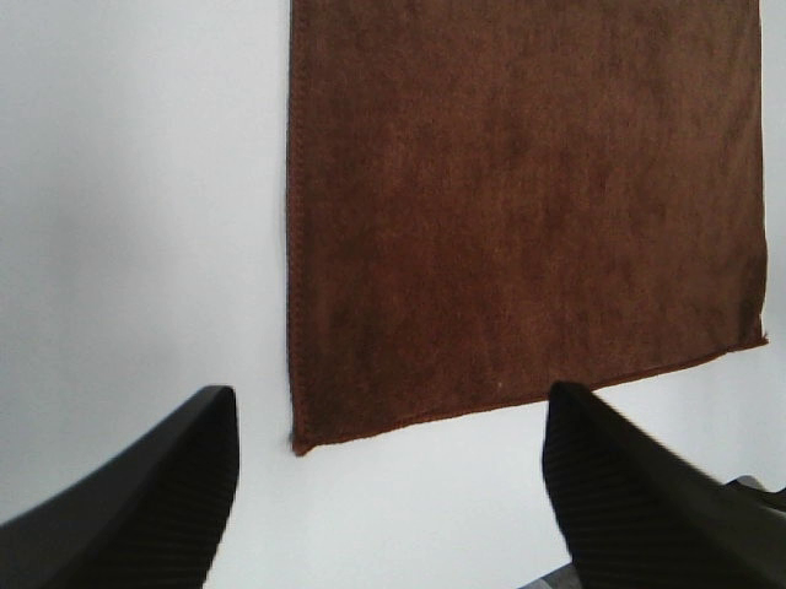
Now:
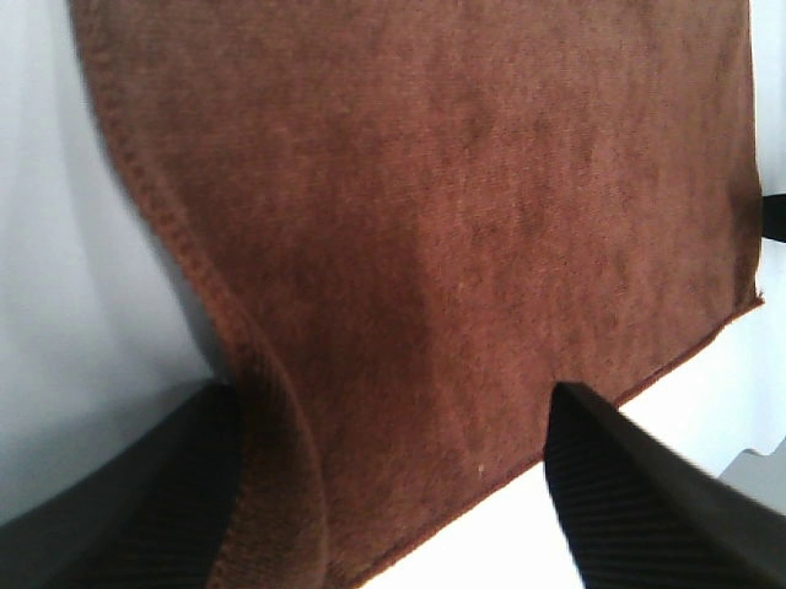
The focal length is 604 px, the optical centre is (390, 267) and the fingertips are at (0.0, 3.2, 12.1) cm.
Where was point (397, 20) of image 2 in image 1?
[467, 73]
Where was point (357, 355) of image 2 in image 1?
[422, 274]
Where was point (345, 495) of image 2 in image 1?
[403, 362]
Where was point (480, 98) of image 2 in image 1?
[520, 130]
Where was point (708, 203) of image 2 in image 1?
[713, 245]
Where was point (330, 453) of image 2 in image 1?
[399, 331]
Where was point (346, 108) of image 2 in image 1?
[431, 120]
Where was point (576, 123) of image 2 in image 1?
[594, 159]
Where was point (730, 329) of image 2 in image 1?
[731, 356]
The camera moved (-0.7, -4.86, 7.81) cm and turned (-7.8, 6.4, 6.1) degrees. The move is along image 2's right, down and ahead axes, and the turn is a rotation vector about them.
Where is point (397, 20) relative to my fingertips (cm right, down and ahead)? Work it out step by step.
In image 1: (467, 73)
Lens distortion: small
Corrected for the turn = (467, 73) rotated by (7.8, -6.4, -6.1) degrees = (375, -25)
Disparity in y = -25 - 20 = -45 px
Pixels from centre = -25 - 267 = -292 px
Depth = (focal length * move down - pixels from centre * move ahead) / disparity = (604 * (-4.86) - (-292) * 7.81) / (-45) = (-2935.44 - (-2280.52)) / (-45) = -654.92 / (-45) = 14.6 cm
Right of the camera = (x - centre x) * depth / focal length = (397 - 390) * 14.6 / 604 = 0.2 cm
Down from the camera = (y - centre y) * depth / focal length = (20 - 267) * 14.6 / 604 = -6.0 cm
From the fingertips = (right, down, depth) - fingertips = (0.2, -6.0, 14.6) - (0.0, 3.2, 12.1) = (0.2, -9.2, 2.5) cm
Would closing now pinch that exact spot? no
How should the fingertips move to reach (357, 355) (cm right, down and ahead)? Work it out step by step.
In image 1: (422, 274)
Lens distortion: small
Corrected for the turn = (422, 274) rotated by (7.8, -6.4, -6.1) degrees = (351, 192)
Disparity in y = 192 - 355 = -163 px
Pixels from centre = 192 - 267 = -75 px
Depth = (focal length * move down - pixels from centre * move ahead) / disparity = (604 * (-4.86) - (-75) * 7.81) / (-163) = (-2935.44 - (-585.75)) / (-163) = -2349.69 / (-163) = 14.4 cm
Right of the camera = (x - centre x) * depth / focal length = (357 - 390) * 14.4 / 604 = -0.8 cm
Down from the camera = (y - centre y) * depth / focal length = (355 - 267) * 14.4 / 604 = 2.1 cm
From the fingertips = (right, down, depth) - fingertips = (-0.8, 2.1, 14.4) - (0.0, 3.2, 12.1) = (-0.8, -1.1, 2.3) cm
Would closing now pinch that exact spot? no
